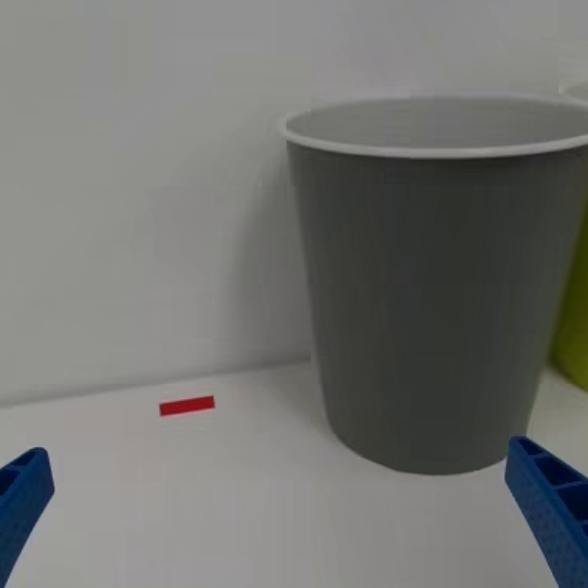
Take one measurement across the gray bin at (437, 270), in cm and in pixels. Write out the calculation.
Actual size ≈ 28.6 cm
Opposite edges: (449, 96), (449, 472)
Size in pixels = 472 − 96 = 376 px
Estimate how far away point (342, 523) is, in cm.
38.4
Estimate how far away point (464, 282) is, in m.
0.343
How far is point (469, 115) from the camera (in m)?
0.476
